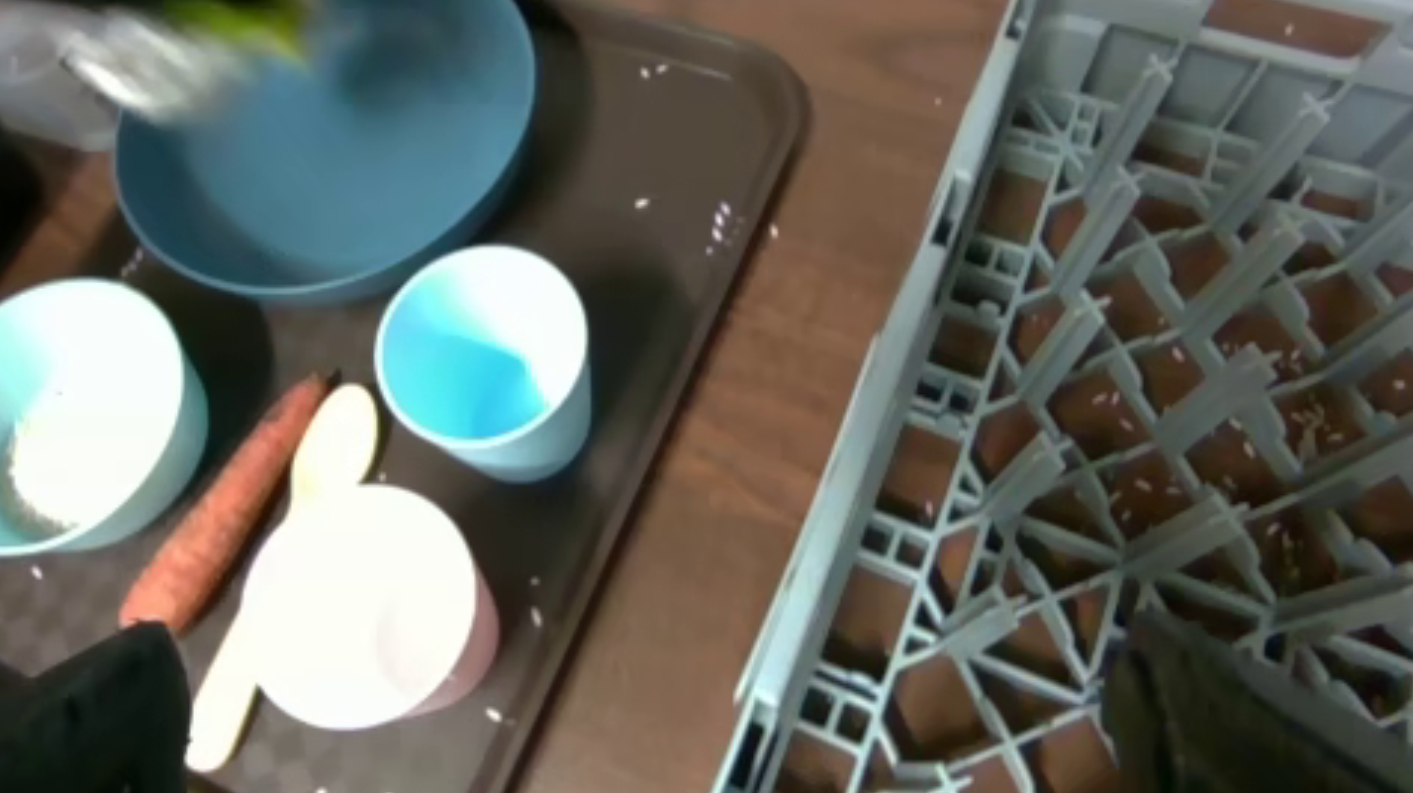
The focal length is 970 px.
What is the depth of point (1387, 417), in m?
0.36
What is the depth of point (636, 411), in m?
0.41
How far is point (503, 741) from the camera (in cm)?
36.1
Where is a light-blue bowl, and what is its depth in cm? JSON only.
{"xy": [81, 334], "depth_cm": 43.3}
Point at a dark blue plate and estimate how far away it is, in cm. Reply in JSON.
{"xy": [298, 194], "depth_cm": 48.1}
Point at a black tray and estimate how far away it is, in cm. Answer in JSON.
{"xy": [669, 114], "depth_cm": 47.6}
